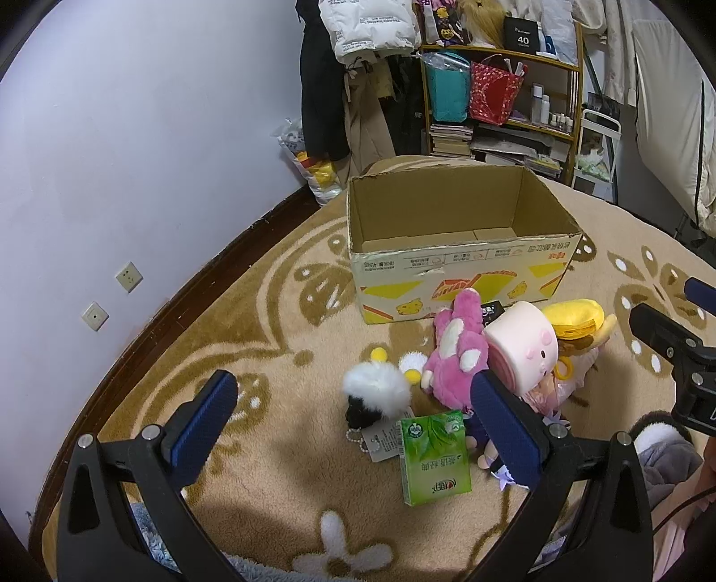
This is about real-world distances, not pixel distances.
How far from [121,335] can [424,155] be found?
1526 mm

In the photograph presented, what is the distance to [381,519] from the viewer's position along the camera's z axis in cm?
16.9

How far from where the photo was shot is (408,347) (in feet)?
0.923

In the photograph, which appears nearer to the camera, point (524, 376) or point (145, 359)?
point (524, 376)

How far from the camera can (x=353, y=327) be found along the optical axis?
30.7 cm

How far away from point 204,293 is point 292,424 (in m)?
1.009

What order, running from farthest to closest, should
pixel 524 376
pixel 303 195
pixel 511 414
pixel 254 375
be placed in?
1. pixel 303 195
2. pixel 254 375
3. pixel 524 376
4. pixel 511 414

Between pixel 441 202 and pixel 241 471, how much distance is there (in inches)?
15.37

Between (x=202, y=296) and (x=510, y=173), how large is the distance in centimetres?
115.0

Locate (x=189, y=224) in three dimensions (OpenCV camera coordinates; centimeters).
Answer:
(-64.6, -26.5, 91.9)

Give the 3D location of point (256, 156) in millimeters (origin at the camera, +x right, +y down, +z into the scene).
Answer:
(-430, -594, 1055)

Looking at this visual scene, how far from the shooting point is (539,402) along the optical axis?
199mm

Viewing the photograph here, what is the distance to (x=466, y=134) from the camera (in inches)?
38.38

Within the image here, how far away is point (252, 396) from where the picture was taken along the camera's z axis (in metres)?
0.259

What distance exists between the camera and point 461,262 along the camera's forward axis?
230 mm

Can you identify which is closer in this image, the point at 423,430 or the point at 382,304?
the point at 423,430

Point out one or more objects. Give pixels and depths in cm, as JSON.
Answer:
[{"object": "yellow pouch", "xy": [577, 318], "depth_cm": 19.6}, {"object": "green tissue pack", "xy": [434, 457], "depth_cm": 17.6}, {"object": "purple wall", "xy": [134, 157], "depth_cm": 62.6}, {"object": "white fluffy toy", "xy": [376, 385], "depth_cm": 21.7}, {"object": "pink plush", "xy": [452, 354], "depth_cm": 21.9}, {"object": "pink pig-faced roll", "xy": [524, 349], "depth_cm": 18.2}]

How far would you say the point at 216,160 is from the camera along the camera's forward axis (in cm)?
90.9
